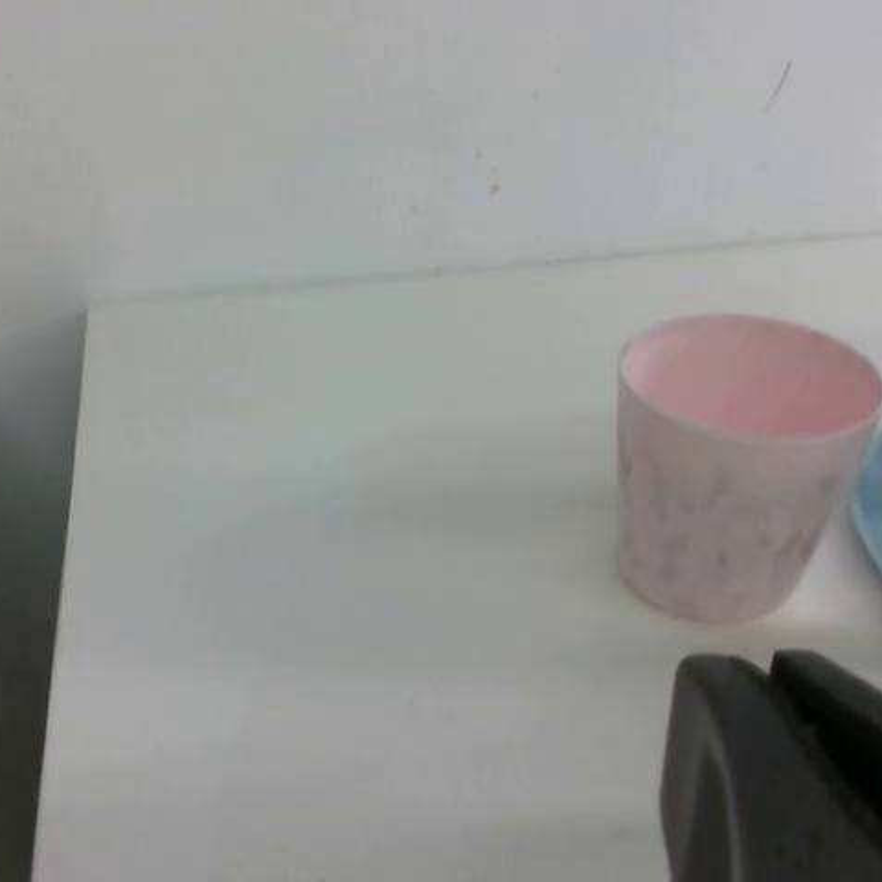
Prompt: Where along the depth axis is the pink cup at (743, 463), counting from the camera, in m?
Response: 0.316 metres

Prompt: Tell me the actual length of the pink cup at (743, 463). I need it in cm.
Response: 9.9 centimetres

